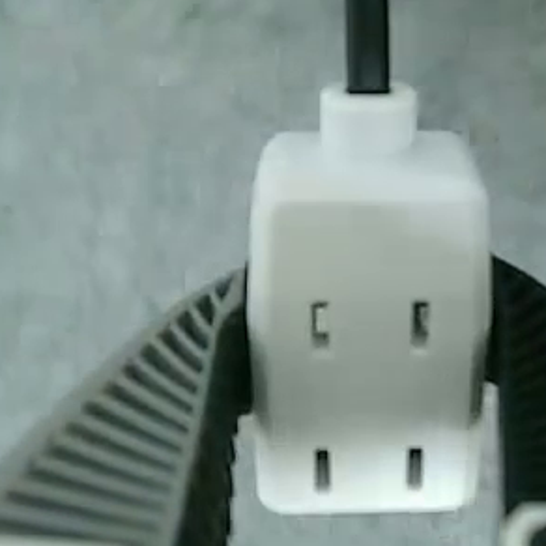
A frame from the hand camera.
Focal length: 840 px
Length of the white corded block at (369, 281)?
5.7 centimetres
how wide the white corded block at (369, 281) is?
3.2 centimetres
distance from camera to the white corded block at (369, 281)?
10.8 centimetres
